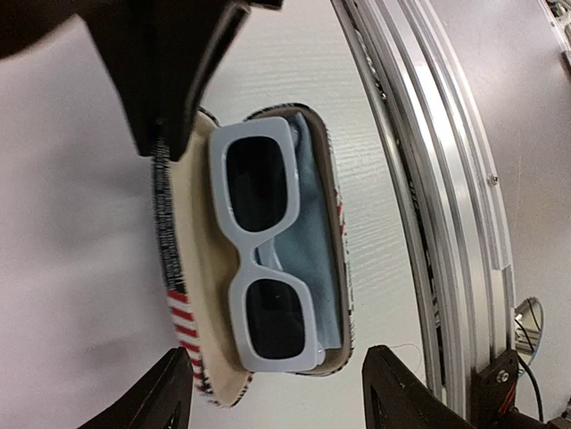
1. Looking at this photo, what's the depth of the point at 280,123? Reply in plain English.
The distance between the camera and the point at 280,123 comes out to 15.1 centimeters.
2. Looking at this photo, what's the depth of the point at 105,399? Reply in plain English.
The distance between the camera and the point at 105,399 comes out to 15.7 centimeters.
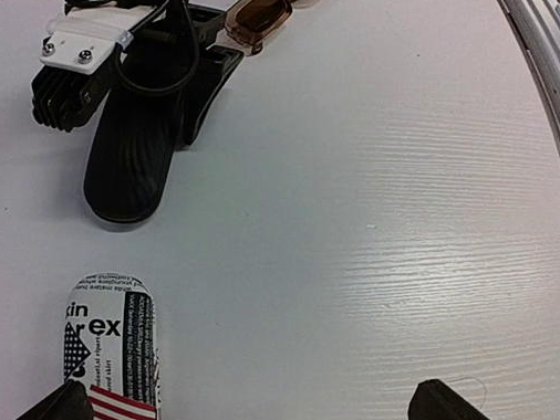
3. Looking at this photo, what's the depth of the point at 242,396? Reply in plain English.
The distance between the camera and the point at 242,396 comes out to 22.8 centimeters.
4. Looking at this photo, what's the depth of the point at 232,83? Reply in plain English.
The distance between the camera and the point at 232,83 comes out to 31.3 centimeters.
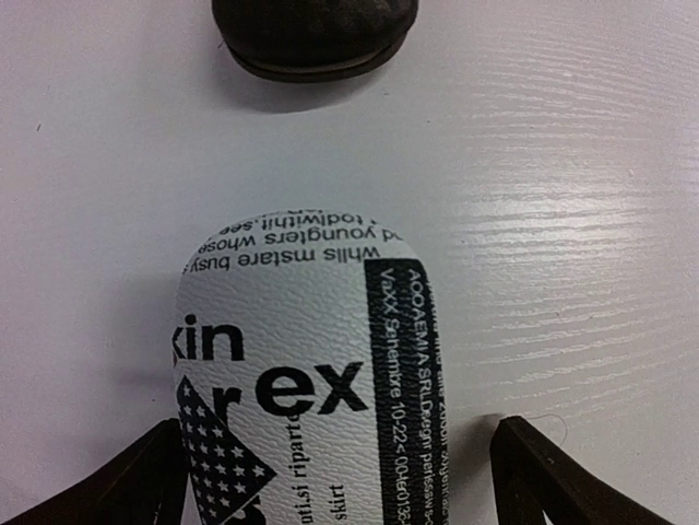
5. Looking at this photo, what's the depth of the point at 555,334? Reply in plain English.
The distance between the camera and the point at 555,334 comes out to 9.6 centimeters.
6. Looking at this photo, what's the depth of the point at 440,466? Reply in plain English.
The distance between the camera and the point at 440,466 comes out to 7.0 centimeters.
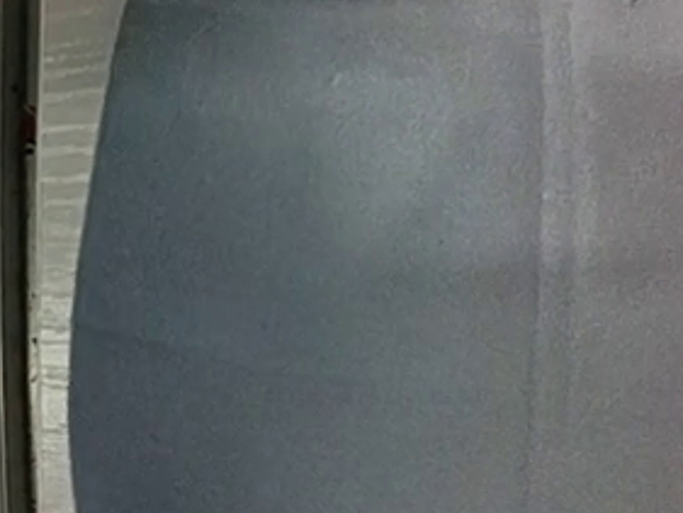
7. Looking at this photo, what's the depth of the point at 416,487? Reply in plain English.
The distance between the camera and the point at 416,487 comes out to 12.4 centimeters.
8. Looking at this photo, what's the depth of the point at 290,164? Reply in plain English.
The distance between the camera and the point at 290,164 comes out to 13.0 centimeters.
